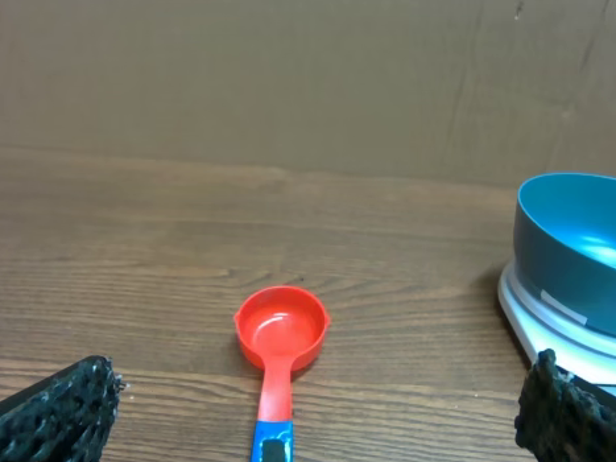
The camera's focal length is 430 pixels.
Query: camera to point (418, 438) distance pls
[cm] Leave out the unit.
Result: 26.4
Query: depth from camera for the brown cardboard wall at pixel (325, 70)
[cm] Leave out the unit.
Result: 54.6
Query: Point (273, 380) — depth, in cm? Leave out the unit.
Result: 26.9
